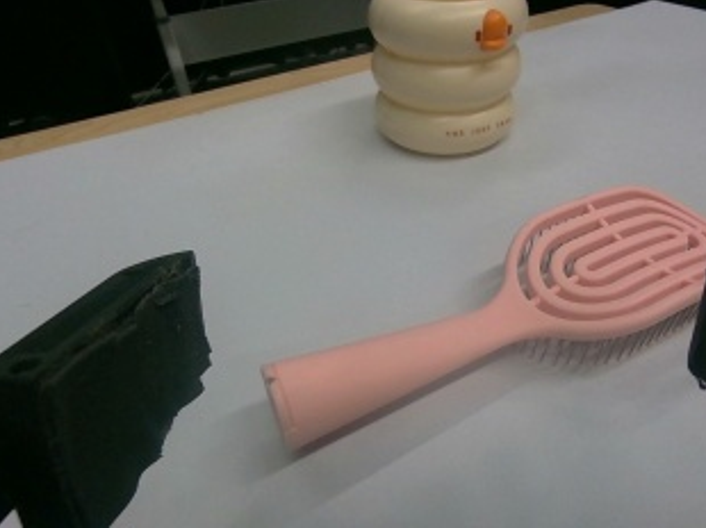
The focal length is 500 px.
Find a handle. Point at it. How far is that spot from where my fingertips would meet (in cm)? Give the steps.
Where the fingertips would meet: at (443, 288), depth ≈ 11.4 cm
Handle: at (335, 385), depth ≈ 16.9 cm
Forward = object depth - fingertip depth = 16.9 - 11.4 = 5.5 cm
Right of the fingertips ≈ -3.2 cm
Down from the fingertips ≈ 3.7 cm
Distance = √(forward² + right² + down²) = √(5.5² + (-3.2)² + 3.7²) = 7.4 cm
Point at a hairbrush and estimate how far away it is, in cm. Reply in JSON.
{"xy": [611, 256], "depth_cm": 21.6}
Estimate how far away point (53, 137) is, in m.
0.429
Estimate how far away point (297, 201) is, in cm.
30.8
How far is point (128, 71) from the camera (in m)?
1.509
